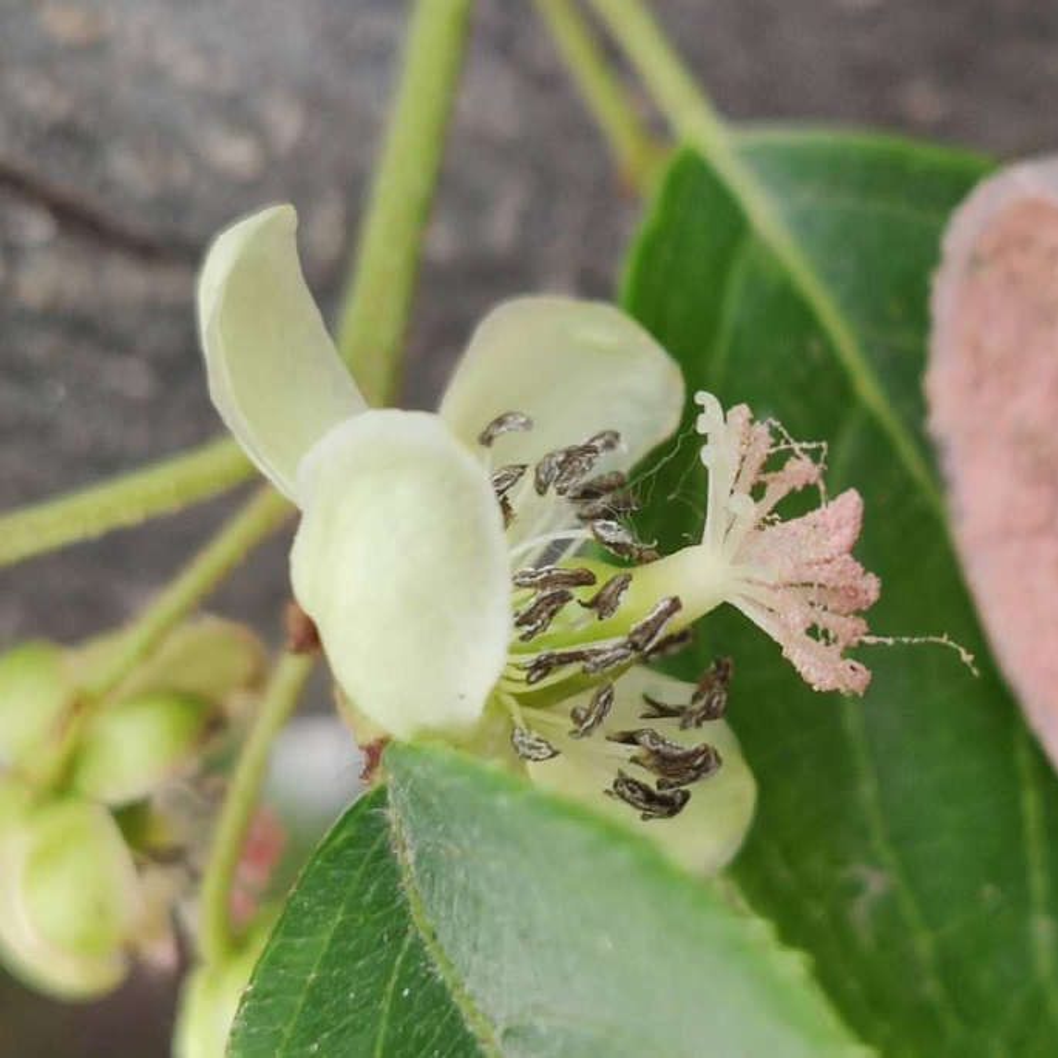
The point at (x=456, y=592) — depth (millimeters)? 59 mm.
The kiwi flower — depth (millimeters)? 68 mm.
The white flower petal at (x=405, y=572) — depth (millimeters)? 58 mm.
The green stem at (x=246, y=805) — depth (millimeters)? 68 mm.
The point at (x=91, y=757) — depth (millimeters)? 72 mm.
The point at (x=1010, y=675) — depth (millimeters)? 77 mm.
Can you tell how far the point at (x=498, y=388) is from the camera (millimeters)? 68 mm.
